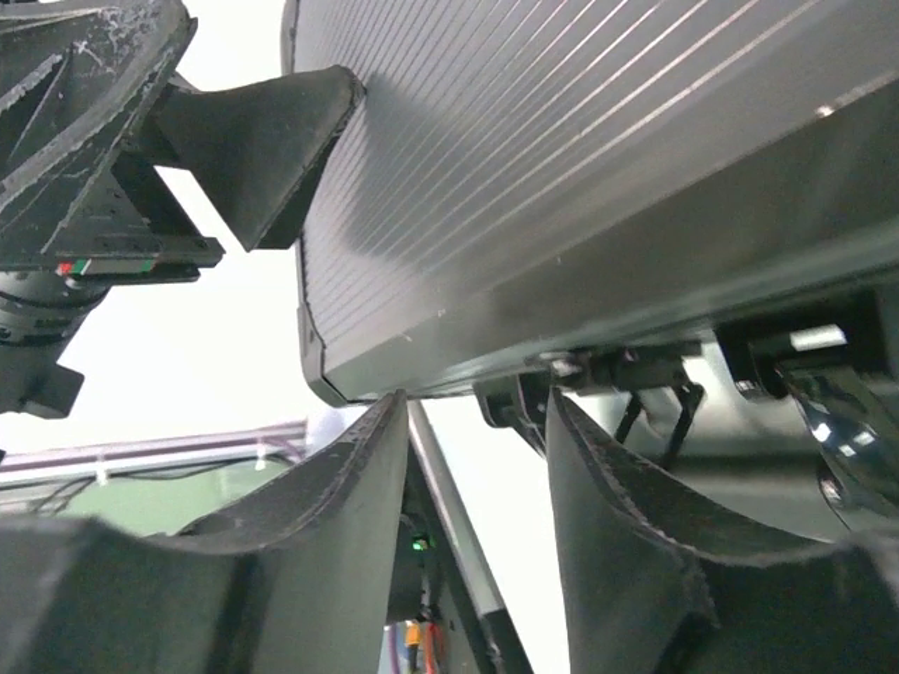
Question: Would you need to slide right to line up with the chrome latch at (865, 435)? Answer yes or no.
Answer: yes

